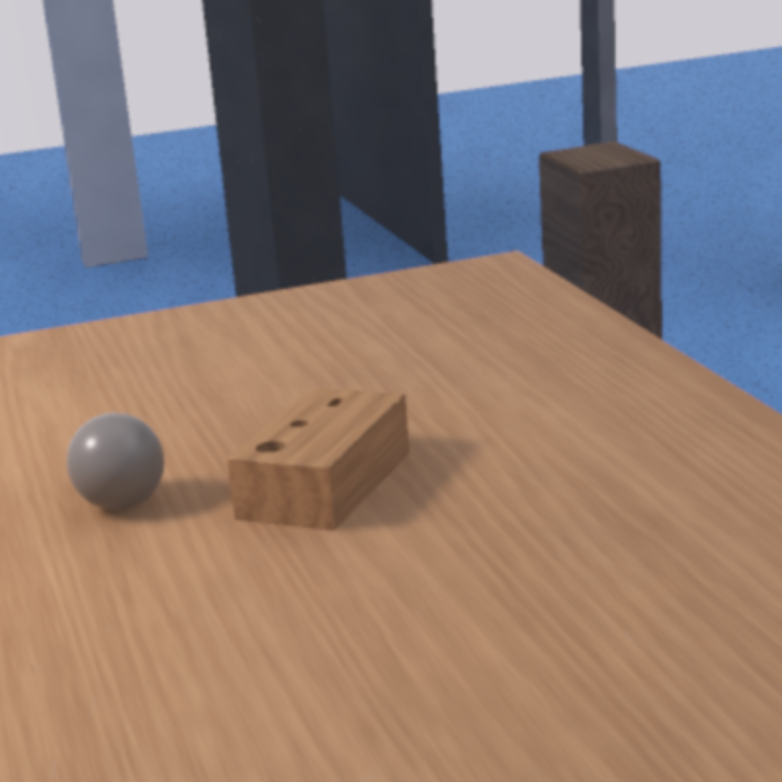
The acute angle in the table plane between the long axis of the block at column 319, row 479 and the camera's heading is 24°.
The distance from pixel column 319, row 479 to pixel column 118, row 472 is 8.3 centimeters.
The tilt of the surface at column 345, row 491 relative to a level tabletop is 90°.
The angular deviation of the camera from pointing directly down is 70°.
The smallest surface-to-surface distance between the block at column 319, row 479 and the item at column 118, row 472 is 3.3 centimeters.
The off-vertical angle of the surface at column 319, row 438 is 90°.
